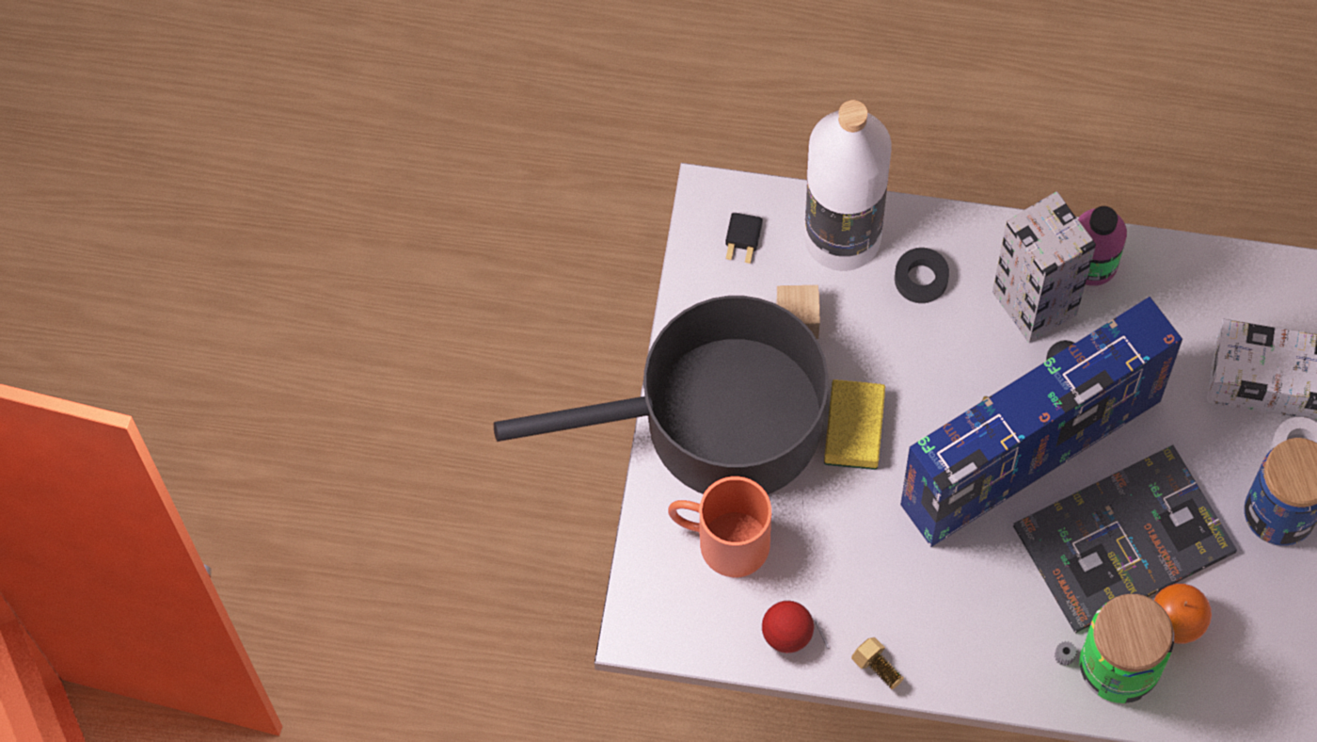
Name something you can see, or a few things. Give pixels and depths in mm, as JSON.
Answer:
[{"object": "bolt", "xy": [876, 662], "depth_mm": 3357}, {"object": "gear", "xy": [1065, 657], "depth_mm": 3357}]

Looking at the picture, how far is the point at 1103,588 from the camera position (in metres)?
3.396

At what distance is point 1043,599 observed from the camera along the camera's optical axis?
3.403 meters

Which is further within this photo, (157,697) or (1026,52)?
(1026,52)

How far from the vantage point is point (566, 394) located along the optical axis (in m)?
4.414

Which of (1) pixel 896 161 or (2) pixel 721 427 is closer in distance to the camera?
(2) pixel 721 427

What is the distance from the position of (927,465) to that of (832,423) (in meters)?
0.209

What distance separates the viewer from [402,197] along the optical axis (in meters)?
4.533

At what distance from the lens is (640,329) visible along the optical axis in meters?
4.448

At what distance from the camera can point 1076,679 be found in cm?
336.9

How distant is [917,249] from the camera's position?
3540mm

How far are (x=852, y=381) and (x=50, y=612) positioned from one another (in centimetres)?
112.5

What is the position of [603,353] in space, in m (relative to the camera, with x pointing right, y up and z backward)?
(-0.078, 0.025, -4.436)

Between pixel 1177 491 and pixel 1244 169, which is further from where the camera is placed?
pixel 1244 169

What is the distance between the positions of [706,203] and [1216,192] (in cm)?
119.0

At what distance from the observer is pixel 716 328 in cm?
348.6

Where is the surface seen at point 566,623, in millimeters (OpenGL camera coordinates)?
(-126, -346, -4288)

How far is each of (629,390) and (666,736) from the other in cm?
50.5
